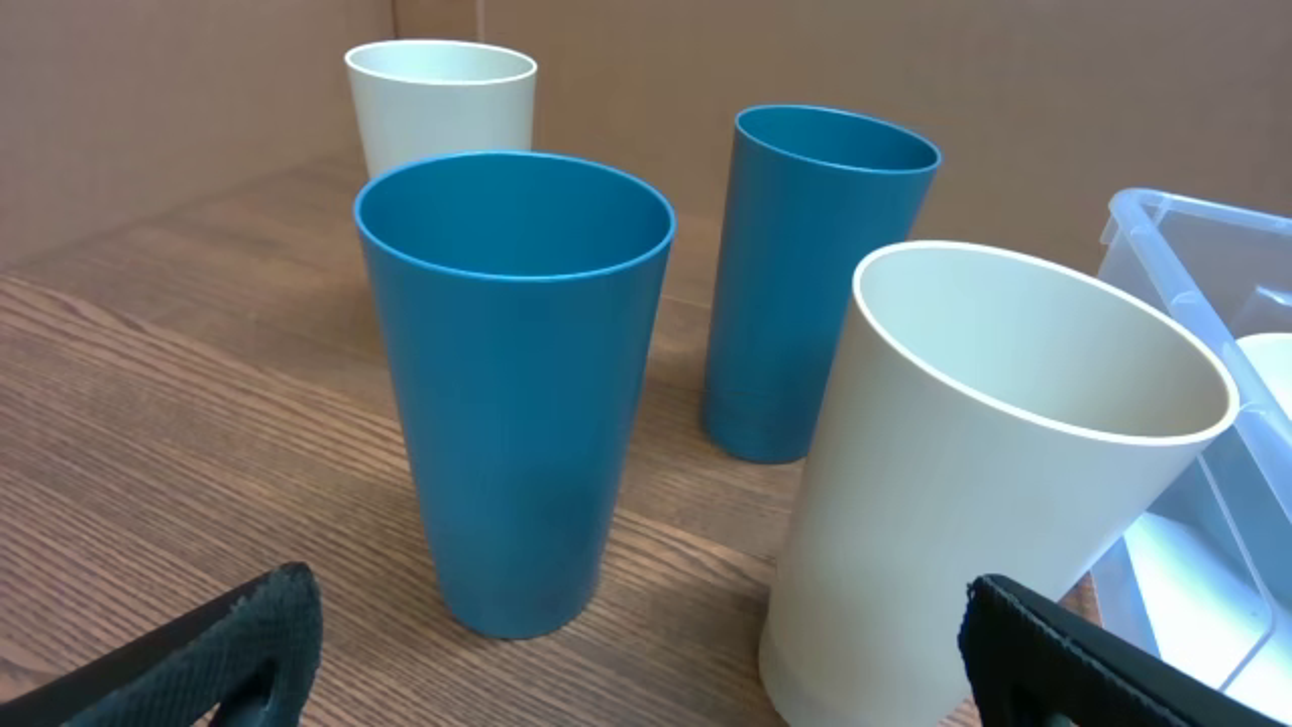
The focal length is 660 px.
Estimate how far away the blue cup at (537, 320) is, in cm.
24.8
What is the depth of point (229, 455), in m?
0.317
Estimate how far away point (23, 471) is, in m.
0.296
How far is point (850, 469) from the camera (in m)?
0.172
